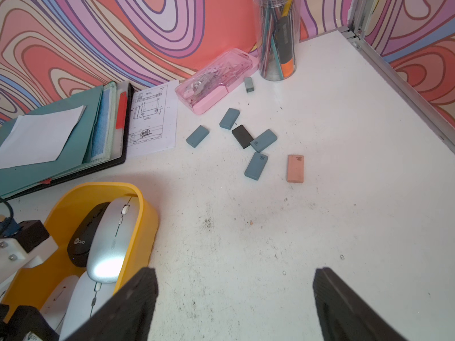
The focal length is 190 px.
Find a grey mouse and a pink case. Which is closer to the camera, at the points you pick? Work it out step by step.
Grey mouse: at (116, 226), depth ≈ 27.1 cm
Pink case: at (214, 81), depth ≈ 45.9 cm
Depths: 27.1 < 45.9
Closer: grey mouse
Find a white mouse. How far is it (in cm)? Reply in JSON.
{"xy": [91, 294], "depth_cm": 24.9}
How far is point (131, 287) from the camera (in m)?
0.079
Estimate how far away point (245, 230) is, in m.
0.299
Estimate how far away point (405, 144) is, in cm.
31.9
